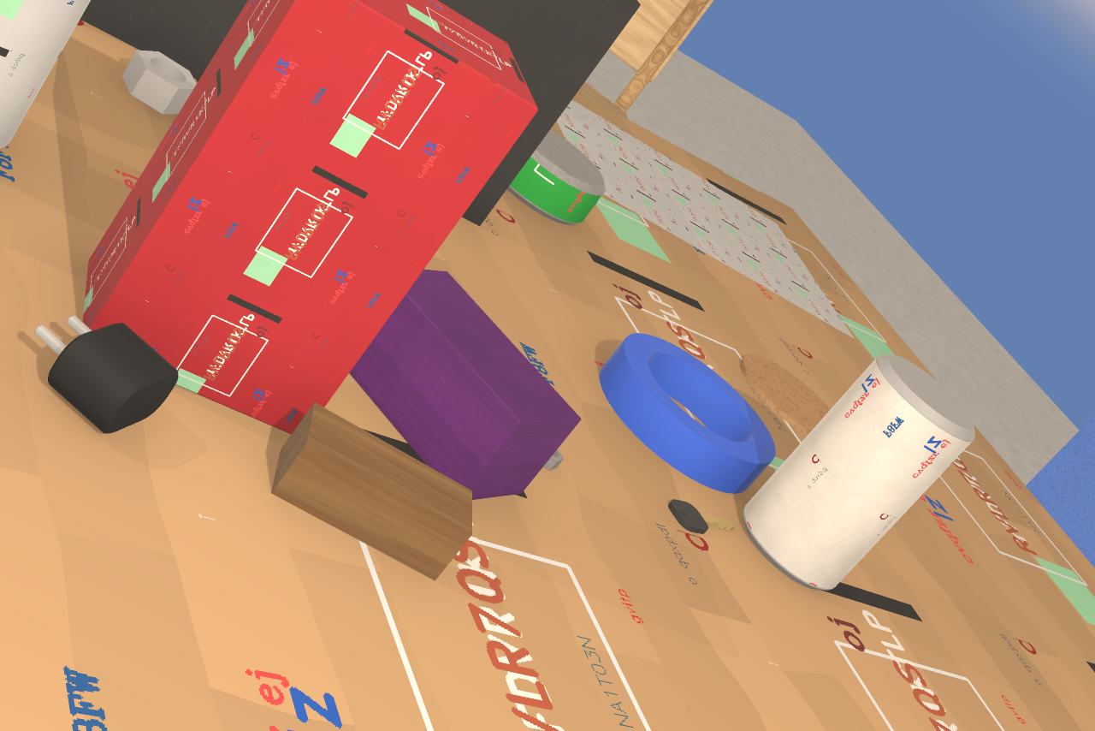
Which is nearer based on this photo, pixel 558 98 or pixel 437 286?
pixel 437 286

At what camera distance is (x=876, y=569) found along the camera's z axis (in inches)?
35.78

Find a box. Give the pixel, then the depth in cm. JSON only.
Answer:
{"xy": [305, 194], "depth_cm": 55.9}

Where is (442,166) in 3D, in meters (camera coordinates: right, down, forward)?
(-0.039, -0.074, 0.564)

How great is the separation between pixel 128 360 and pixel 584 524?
0.257 m

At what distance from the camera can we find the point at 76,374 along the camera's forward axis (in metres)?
0.530

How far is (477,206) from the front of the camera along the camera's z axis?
94.6 cm

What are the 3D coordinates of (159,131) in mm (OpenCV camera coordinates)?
(-198, -119, 771)

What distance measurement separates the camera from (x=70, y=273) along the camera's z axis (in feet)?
2.006

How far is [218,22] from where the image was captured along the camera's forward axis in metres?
0.840

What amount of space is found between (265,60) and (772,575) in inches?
16.36

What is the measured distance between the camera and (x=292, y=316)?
1.925 ft

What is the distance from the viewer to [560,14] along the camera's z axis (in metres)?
0.885

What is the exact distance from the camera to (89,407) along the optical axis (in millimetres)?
532

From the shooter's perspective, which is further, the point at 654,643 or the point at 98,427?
the point at 654,643

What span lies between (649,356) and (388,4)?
38.6 cm

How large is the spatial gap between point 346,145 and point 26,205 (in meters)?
0.166

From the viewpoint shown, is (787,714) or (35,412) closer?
(35,412)

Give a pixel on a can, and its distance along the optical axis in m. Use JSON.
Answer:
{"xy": [857, 472], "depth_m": 0.788}
